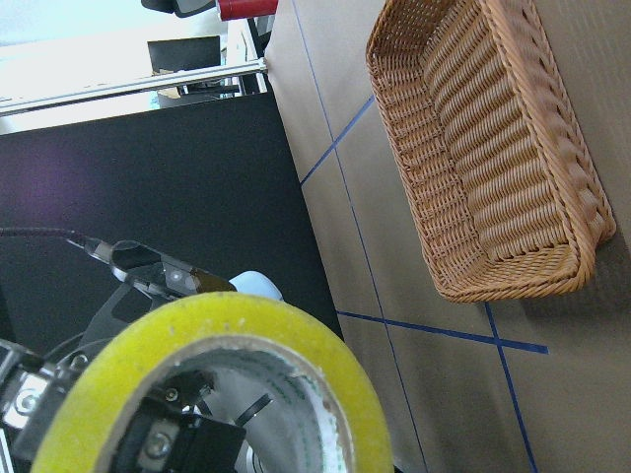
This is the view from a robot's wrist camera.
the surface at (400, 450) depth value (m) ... 1.11
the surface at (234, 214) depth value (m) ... 1.38
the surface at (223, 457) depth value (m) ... 0.22
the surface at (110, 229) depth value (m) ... 1.30
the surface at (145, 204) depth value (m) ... 1.33
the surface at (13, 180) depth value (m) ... 1.26
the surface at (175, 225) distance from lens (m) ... 1.34
